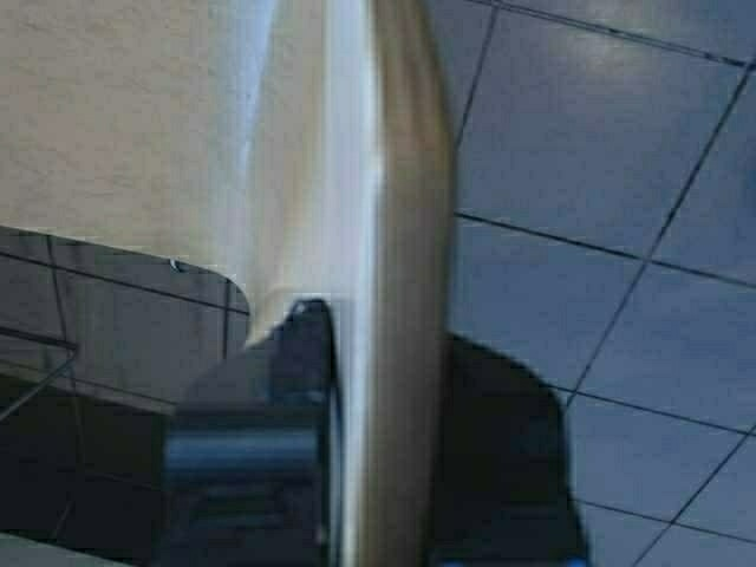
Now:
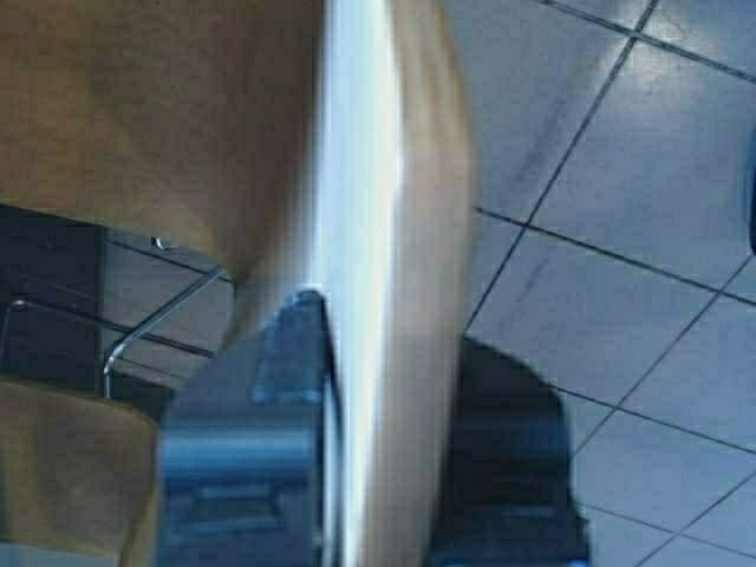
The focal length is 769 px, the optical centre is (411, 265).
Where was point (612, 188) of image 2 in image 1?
[515, 161]
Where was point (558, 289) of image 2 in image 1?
[486, 272]
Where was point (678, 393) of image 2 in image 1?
[633, 372]
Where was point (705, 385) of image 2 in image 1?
[659, 360]
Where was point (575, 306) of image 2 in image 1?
[508, 288]
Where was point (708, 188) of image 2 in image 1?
[612, 151]
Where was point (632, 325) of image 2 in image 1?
[570, 303]
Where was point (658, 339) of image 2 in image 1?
[600, 316]
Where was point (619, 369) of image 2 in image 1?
[567, 350]
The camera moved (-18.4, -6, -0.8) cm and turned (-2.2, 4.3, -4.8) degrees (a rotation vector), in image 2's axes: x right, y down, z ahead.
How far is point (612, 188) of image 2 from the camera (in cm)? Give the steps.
Same point in image 1: (515, 161)
Lens distortion: small
Corrected for the turn = (515, 161) rotated by (2.2, -4.3, 4.8) degrees = (467, 138)
Shift in x = 467 − 612 = -145 px
Pixels from centre = 467 − 411 = 56 px
Depth = (focal length × move right − pixels from centre × move ahead) / shift = (769 × (-18.4) − 56 × (-0.8)) / (-145) = (-14149.6 − (-44.8)) / (-145) = -14104.8 / (-145) = 97.3 cm
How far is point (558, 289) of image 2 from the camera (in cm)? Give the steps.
Same point in image 1: (486, 272)
Lens distortion: small
Corrected for the turn = (486, 272) rotated by (2.2, -4.3, 4.8) degrees = (429, 246)
Shift in x = 429 − 558 = -129 px
Pixels from centre = 429 − 411 = 18 px
Depth = (focal length × move right − pixels from centre × move ahead) / shift = (769 × (-18.4) − 18 × (-0.8)) / (-129) = (-14149.6 − (-14.4)) / (-129) = -14135.2 / (-129) = 109.6 cm
